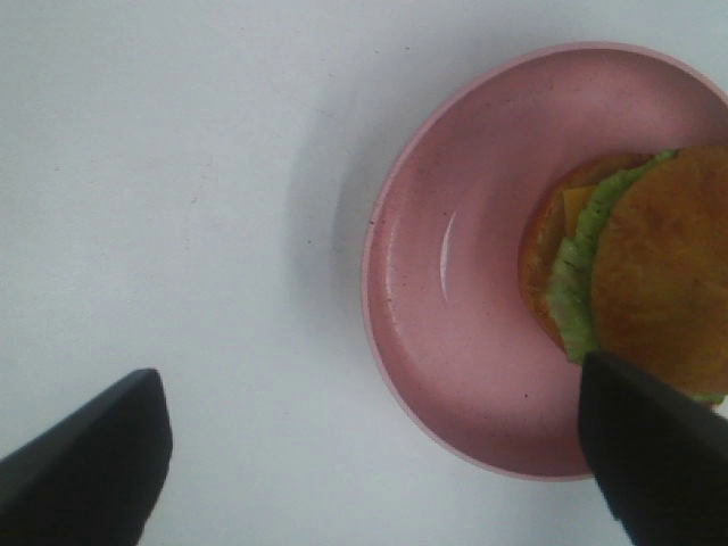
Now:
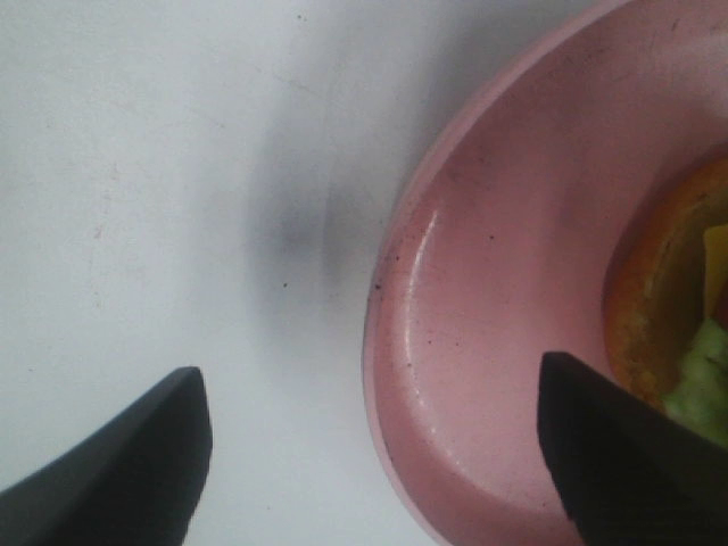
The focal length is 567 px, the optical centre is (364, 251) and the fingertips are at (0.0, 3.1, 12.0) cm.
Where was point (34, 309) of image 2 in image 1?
[147, 249]
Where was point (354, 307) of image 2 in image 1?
[354, 259]
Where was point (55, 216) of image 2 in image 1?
[169, 187]
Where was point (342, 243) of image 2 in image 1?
[349, 215]
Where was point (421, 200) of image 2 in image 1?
[397, 182]
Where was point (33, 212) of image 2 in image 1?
[156, 183]
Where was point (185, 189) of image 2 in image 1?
[251, 174]
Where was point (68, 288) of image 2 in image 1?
[171, 235]
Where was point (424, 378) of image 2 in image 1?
[400, 310]
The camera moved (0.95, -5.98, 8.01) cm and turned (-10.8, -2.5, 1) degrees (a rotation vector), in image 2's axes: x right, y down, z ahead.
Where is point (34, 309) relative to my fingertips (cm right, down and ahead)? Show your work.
Match in image 1: (147, 249)
Lens distortion: small
Without the rotation = (147, 249) rotated by (10.8, 2.5, -1) degrees = (170, 145)
Parallax in y = 145 - 309 = -164 px
Pixels from centre = 145 - 251 = -106 px
Depth = (focal length · move down - pixels from centre · move ahead) / parallax = (567 · (-5.98) - (-106) · 8.01) / (-164) = (-3390.66 - (-849.06)) / (-164) = -2541.6 / (-164) = 15.5 cm
Right of the camera = (x - centre x) · depth / focal length = (34 - 364) · 15.5 / 567 = -9.0 cm
Down from the camera = (y - centre y) · depth / focal length = (309 - 251) · 15.5 / 567 = 1.6 cm
Offset = (right, down, depth) - fingertips = (-9.0, 1.6, 15.5) - (0.0, 3.1, 12.0) = (-9.0, -1.5, 3.5) cm
If I closed now, would that point be between the fingertips? no
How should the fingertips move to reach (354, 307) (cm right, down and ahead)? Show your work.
Match in image 1: (354, 259)
Lens distortion: small
Without the rotation = (354, 259) rotated by (10.8, 2.5, -1) degrees = (378, 151)
Parallax in y = 151 - 307 = -156 px
Pixels from centre = 151 - 251 = -100 px
Depth = (focal length · move down - pixels from centre · move ahead) / parallax = (567 · (-5.98) - (-100) · 8.01) / (-156) = (-3390.66 - (-801)) / (-156) = -2589.66 / (-156) = 16.6 cm
Right of the camera = (x - centre x) · depth / focal length = (354 - 364) · 16.6 / 567 = -0.3 cm
Down from the camera = (y - centre y) · depth / focal length = (307 - 251) · 16.6 / 567 = 1.6 cm
Offset = (right, down, depth) - fingertips = (-0.3, 1.6, 16.6) - (0.0, 3.1, 12.0) = (-0.3, -1.5, 4.6) cm
If I closed now, would that point be between the fingertips? no
